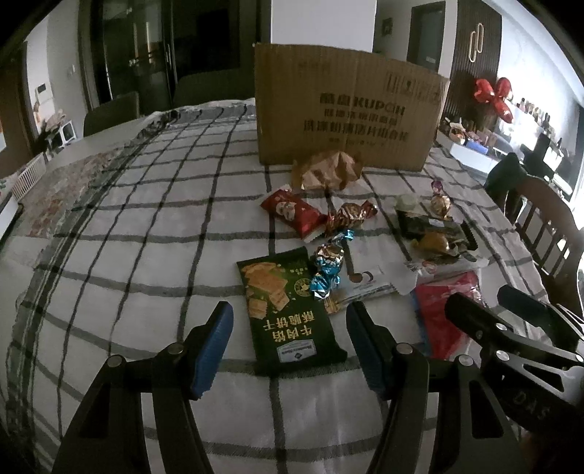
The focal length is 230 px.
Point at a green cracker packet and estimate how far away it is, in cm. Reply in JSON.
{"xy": [292, 334], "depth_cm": 11.8}
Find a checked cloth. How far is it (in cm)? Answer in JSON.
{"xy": [138, 265], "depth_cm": 15.8}
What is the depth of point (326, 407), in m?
0.098
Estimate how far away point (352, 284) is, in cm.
14.3
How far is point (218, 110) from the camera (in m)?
0.470
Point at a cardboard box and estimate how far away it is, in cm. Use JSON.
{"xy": [368, 106], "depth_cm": 19.9}
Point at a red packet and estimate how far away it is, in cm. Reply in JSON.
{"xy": [283, 203], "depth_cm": 18.4}
